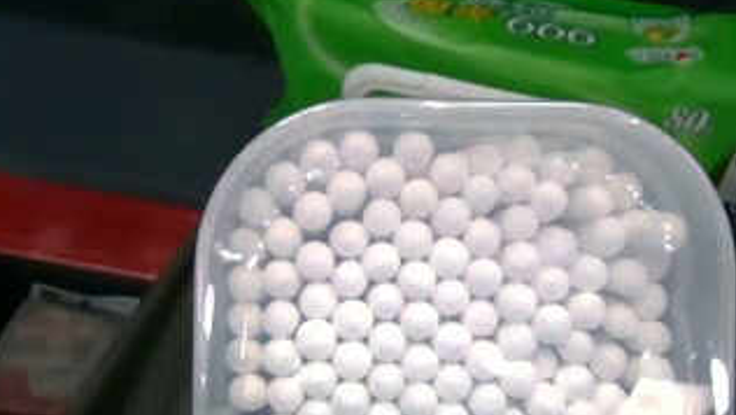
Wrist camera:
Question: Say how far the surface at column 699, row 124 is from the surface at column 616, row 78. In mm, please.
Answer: 36 mm

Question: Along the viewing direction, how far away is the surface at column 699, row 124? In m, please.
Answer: 0.285 m

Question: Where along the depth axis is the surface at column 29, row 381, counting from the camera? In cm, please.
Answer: 72.9 cm

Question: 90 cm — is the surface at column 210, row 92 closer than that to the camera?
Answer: yes

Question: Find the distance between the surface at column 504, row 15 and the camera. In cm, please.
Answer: 30.3 cm

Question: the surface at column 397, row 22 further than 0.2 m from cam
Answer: yes

